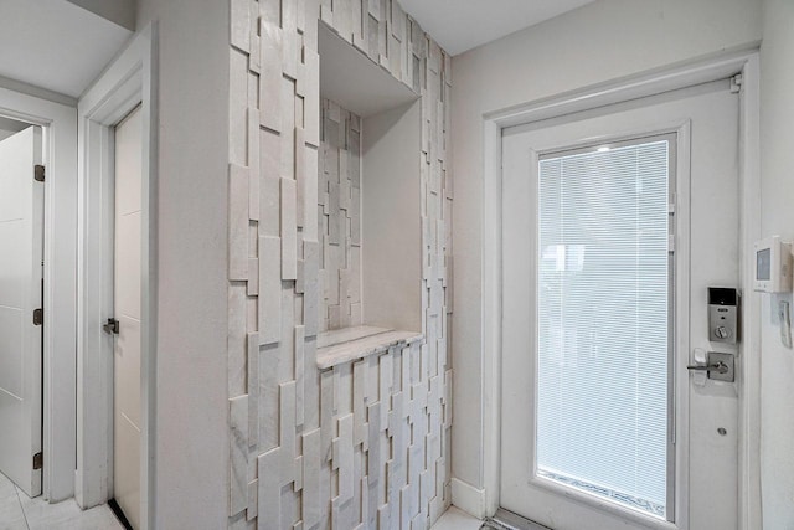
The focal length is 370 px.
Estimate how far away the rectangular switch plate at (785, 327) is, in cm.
101.0
